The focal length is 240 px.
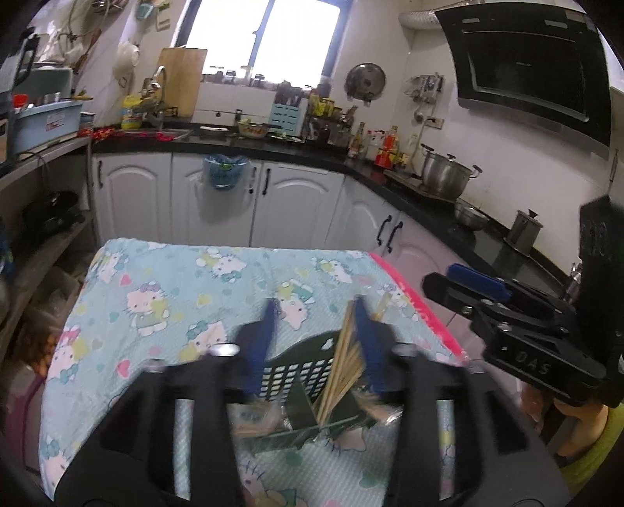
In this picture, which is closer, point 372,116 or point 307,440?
point 307,440

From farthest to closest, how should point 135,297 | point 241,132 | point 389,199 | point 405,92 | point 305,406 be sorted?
point 405,92 > point 241,132 > point 389,199 > point 135,297 > point 305,406

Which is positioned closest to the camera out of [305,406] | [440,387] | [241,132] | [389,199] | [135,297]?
[440,387]

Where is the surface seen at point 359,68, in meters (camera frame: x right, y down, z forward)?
(0.321, -1.215, 1.260)

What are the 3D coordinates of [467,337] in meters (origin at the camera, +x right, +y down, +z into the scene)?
(0.413, 0.234, 0.510)

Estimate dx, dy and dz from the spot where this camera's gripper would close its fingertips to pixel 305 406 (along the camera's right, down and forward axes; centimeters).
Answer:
(-0.6, 12.3, 7.3)

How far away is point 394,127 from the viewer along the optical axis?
4.083 ft

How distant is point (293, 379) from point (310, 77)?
1735 millimetres

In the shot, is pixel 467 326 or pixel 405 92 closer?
pixel 467 326

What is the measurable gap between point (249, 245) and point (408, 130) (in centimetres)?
128.0

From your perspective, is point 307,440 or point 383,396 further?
point 307,440

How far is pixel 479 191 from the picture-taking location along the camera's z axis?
984 mm

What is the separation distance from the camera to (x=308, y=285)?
20.47 inches

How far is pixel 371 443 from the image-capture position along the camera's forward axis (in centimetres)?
24.3

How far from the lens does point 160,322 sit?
1.082 feet

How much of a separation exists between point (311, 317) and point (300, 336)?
5.3cm

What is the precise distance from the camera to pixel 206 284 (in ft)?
1.45

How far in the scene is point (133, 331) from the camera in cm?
29.2

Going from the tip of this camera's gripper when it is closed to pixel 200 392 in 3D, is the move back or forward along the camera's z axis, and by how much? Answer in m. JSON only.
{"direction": "back", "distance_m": 0.073}

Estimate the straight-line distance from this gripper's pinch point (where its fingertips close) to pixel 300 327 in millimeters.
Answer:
301

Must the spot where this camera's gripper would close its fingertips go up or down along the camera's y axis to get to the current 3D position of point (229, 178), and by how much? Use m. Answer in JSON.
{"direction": "up", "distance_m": 0.310}

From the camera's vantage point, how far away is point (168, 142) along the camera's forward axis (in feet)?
2.63

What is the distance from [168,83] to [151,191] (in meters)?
0.74

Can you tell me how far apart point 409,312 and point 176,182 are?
1.00 m

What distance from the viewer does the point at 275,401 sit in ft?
0.81

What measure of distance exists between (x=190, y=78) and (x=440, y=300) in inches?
63.30

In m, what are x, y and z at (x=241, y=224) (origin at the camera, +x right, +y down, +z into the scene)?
(-0.337, -0.119, 1.118)
